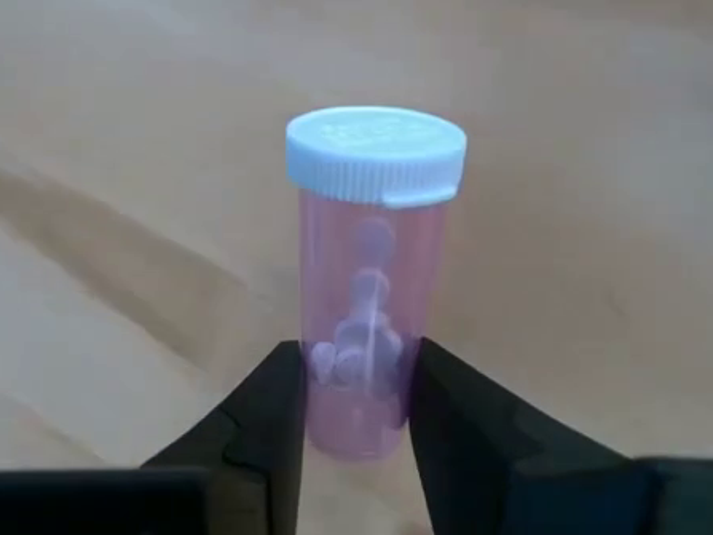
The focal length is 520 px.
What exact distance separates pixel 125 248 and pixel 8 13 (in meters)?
0.070

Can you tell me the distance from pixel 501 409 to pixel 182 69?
10.4 centimetres

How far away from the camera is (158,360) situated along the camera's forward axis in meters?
0.144

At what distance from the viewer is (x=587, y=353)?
113 mm

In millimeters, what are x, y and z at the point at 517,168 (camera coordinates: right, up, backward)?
(32, 20, -108)

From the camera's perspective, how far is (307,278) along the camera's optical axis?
9.4 centimetres

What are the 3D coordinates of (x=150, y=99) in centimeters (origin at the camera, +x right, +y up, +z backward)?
(-5.2, 4.2, -12.6)

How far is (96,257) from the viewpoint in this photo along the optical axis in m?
0.141

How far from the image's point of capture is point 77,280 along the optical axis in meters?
0.145

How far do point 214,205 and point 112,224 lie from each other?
0.033 meters

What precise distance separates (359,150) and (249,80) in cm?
5.5

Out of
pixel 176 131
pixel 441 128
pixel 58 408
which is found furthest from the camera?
pixel 58 408

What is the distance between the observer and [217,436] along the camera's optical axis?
64 millimetres

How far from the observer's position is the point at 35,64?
132mm

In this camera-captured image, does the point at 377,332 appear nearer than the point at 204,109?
Yes

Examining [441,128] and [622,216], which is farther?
[622,216]

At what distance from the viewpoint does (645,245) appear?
0.347 ft
